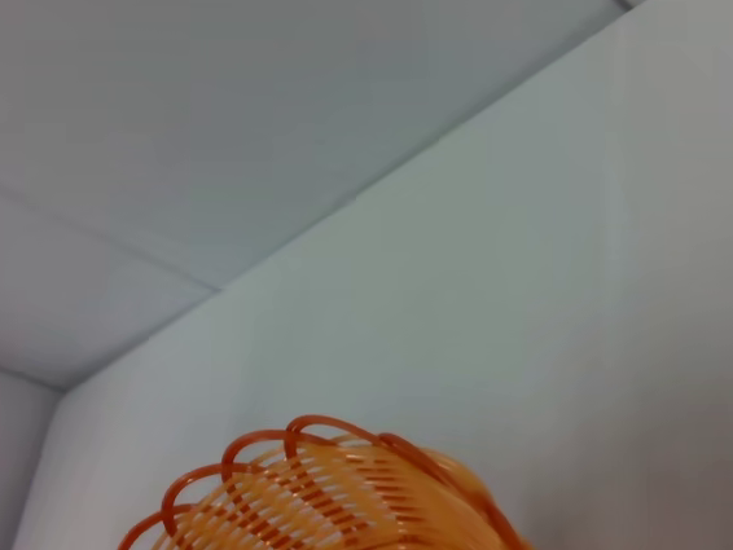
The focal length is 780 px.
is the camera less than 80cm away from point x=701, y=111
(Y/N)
Y

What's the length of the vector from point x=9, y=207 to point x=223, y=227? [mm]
171mm

